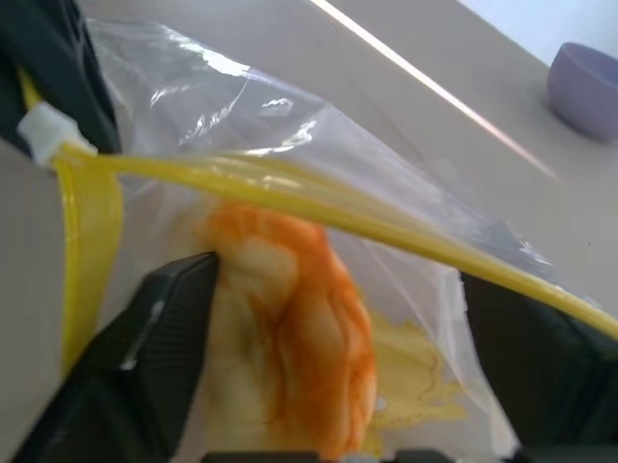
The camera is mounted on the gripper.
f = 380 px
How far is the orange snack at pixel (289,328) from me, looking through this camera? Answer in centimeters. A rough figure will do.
10 cm from the camera.
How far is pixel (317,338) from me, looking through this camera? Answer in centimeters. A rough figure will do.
10 cm from the camera.
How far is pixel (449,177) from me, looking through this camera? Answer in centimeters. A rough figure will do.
26 cm from the camera.
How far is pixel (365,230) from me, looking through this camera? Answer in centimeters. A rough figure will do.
6 cm from the camera.
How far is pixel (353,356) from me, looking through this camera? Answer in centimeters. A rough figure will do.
10 cm from the camera.
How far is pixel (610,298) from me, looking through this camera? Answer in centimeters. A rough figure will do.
22 cm from the camera.
